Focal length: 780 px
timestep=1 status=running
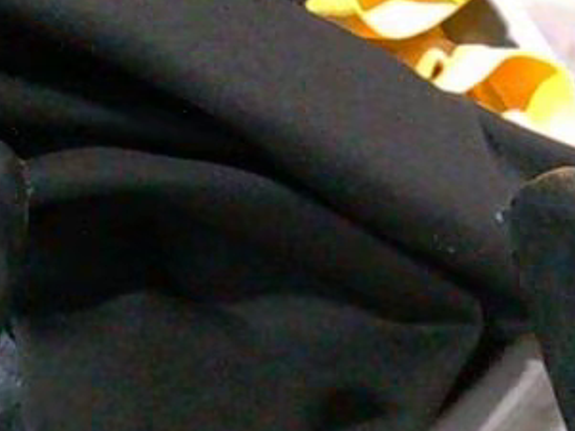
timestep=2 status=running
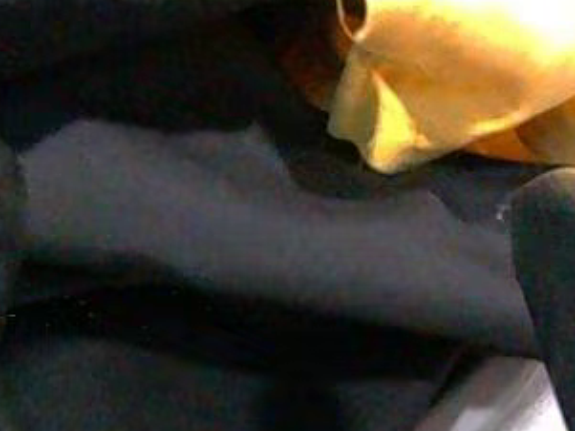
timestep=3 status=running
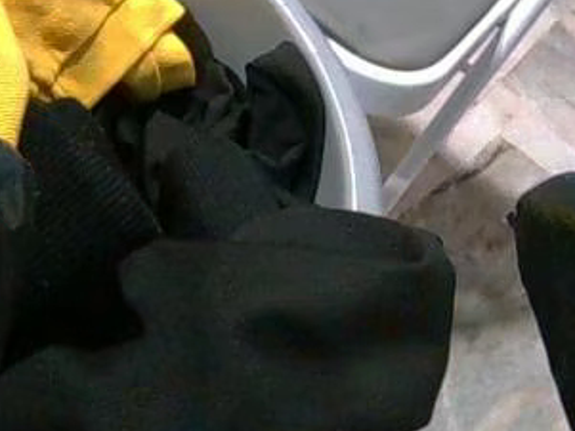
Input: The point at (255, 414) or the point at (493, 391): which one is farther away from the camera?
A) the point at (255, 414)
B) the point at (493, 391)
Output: B)
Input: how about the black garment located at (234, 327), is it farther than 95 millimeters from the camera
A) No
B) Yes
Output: B)
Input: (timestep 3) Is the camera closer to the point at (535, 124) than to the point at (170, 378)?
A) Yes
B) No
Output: B)
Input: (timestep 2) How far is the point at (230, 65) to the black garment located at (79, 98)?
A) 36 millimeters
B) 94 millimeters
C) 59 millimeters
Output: A)
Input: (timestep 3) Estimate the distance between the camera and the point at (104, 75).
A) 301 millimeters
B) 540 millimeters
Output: A)
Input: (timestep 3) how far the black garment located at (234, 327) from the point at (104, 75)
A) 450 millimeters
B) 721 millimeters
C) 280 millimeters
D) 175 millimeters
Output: D)
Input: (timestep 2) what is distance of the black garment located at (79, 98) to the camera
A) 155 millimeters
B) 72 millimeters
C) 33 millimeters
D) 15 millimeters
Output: A)
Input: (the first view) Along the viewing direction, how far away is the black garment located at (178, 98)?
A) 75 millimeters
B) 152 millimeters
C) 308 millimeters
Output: B)
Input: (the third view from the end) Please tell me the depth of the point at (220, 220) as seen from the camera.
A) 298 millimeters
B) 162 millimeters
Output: B)
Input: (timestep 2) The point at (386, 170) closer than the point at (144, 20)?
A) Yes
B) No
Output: B)
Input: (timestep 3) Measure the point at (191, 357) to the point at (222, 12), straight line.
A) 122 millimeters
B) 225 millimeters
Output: B)
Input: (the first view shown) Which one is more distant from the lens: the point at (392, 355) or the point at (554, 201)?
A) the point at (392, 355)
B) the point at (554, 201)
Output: A)
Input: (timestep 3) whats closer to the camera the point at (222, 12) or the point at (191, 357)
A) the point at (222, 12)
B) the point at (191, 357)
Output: B)
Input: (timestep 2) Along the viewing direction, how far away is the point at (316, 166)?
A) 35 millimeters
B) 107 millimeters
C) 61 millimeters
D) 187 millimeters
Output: D)
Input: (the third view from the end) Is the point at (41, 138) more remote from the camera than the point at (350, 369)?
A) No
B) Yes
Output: A)
